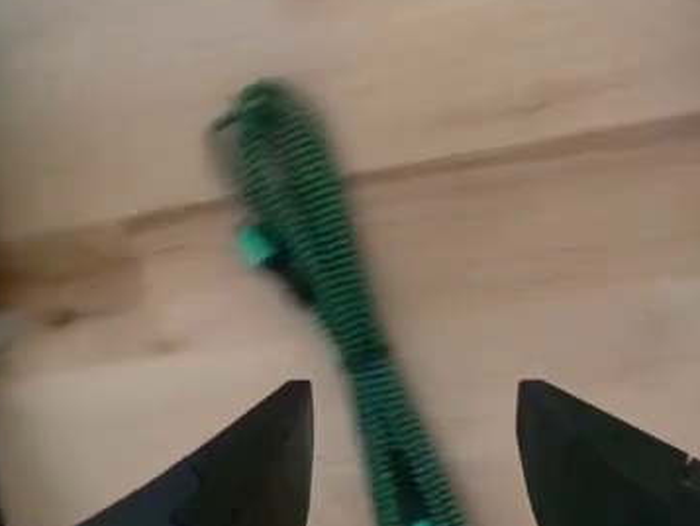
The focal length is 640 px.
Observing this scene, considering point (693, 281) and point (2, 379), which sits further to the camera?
point (2, 379)

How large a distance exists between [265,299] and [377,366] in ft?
0.137

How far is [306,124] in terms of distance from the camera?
191 millimetres

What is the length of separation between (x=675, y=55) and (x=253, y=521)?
6.82 inches

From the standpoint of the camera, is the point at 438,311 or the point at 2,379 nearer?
the point at 438,311

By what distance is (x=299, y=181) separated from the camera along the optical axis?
0.190m

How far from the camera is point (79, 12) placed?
0.203 meters

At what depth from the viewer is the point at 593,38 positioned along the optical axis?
18.2cm

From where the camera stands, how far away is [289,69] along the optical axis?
0.196 meters

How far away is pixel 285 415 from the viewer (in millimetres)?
88

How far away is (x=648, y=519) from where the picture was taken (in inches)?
2.57

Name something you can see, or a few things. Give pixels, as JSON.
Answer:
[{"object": "green cable", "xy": [340, 344]}]

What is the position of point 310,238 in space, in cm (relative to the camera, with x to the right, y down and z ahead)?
(-1.2, -0.7, 19.0)

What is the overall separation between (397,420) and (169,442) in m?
0.079

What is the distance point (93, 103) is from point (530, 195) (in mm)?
139

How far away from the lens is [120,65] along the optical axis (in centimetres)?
20.3

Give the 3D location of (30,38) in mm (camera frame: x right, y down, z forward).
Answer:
(-101, -71, 206)
